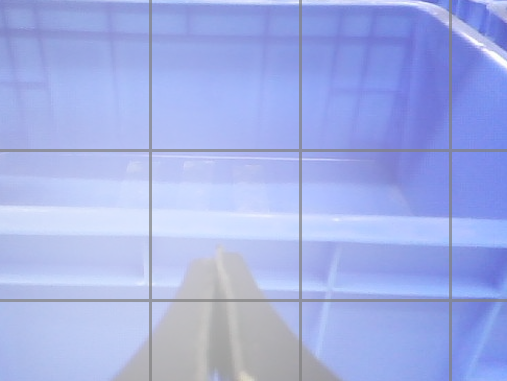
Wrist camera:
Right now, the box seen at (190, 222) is 67 mm from the gripper tips.
